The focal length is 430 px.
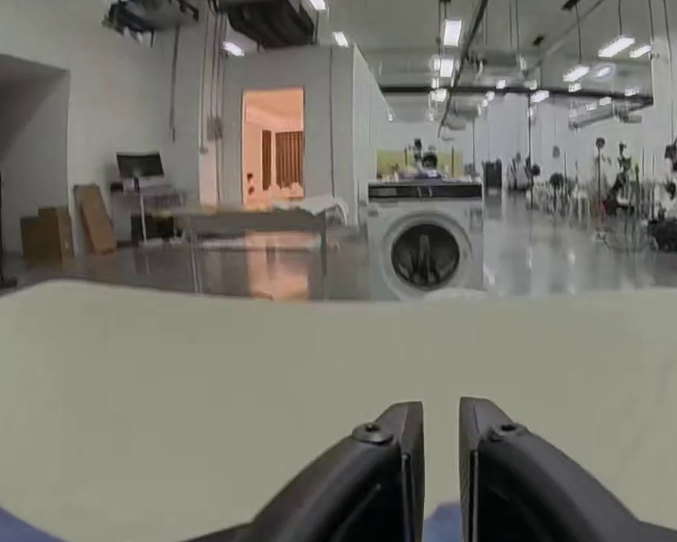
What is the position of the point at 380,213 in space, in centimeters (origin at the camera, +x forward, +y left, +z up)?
(213.1, -20.8, 28.8)

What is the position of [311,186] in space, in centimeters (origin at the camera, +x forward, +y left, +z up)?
(720.4, 48.4, 140.2)

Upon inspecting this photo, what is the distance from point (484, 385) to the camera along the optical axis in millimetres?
602

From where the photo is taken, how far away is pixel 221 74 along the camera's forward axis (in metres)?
6.95

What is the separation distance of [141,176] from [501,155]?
6301mm

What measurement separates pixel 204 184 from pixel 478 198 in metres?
5.75

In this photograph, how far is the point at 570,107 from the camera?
7.09m

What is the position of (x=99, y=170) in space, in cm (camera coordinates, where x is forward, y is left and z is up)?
(554.5, 349.0, 127.5)

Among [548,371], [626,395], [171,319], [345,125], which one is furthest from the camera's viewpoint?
[345,125]

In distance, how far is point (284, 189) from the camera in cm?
794.5

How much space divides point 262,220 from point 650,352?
72.20 inches

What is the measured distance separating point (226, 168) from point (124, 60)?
2.56 m

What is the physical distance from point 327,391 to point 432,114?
8143 millimetres

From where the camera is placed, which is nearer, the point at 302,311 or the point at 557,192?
the point at 302,311

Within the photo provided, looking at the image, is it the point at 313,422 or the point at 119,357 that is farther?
the point at 119,357

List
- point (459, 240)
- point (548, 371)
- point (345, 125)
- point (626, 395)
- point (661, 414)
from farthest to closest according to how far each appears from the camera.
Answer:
point (345, 125) → point (459, 240) → point (548, 371) → point (626, 395) → point (661, 414)

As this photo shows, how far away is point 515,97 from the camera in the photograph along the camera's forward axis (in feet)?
24.17

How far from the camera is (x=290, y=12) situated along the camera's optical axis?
5.48 meters

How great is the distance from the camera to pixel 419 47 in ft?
27.12

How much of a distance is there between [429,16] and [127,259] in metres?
7.55

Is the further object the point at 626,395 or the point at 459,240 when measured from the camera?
the point at 459,240

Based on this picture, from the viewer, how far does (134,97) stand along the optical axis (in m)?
6.02

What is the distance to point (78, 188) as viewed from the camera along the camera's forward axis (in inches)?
200.25
